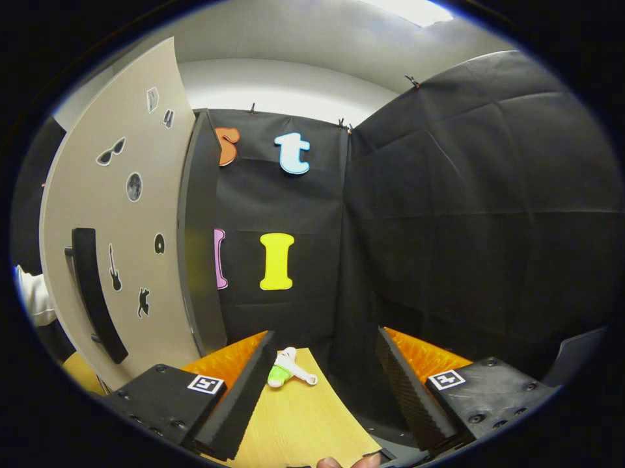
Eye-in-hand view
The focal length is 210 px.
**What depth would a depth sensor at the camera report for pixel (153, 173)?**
Around 25.8 centimetres.

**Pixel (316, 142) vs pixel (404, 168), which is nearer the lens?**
Pixel (404, 168).

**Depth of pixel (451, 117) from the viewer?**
Around 44.7 centimetres.

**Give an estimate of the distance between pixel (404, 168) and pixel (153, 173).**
Around 76.0 centimetres.

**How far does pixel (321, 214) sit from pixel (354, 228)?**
Around 18.7 centimetres.

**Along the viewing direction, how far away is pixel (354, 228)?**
Around 103.1 centimetres.

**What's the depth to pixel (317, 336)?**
Around 106.6 centimetres.

